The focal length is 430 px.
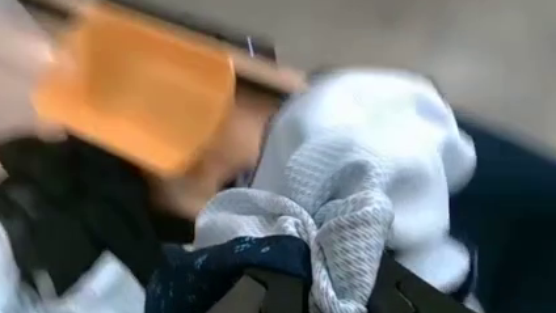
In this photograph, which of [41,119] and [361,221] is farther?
[41,119]

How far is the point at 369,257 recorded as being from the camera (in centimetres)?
7.8

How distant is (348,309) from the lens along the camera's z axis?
6.9 centimetres

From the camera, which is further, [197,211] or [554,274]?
[197,211]

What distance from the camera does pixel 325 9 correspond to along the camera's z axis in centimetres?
152.7

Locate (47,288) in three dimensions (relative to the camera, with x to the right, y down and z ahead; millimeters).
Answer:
(-247, 142, 449)

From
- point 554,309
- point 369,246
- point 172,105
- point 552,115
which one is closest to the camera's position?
point 369,246

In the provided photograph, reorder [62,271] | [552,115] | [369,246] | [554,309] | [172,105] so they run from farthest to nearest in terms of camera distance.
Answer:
[552,115]
[172,105]
[62,271]
[554,309]
[369,246]

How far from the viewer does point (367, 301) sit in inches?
2.59

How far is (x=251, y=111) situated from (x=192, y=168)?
0.329 ft

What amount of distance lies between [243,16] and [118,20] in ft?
3.639

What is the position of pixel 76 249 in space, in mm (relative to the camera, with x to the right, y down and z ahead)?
(-207, 96, 432)

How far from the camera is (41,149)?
0.486 m

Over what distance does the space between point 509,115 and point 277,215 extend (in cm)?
146.1

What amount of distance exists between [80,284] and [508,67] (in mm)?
1434

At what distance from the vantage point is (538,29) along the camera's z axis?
1435 millimetres

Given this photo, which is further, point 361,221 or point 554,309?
point 554,309

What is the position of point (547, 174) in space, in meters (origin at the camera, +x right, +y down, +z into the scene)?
(0.238, 0.016, 0.374)

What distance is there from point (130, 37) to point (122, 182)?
0.188 meters

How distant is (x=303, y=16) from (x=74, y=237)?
127.6 centimetres

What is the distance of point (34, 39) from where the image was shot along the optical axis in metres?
0.585

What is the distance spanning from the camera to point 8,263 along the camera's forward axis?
1.372ft

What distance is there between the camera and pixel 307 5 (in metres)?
1.539
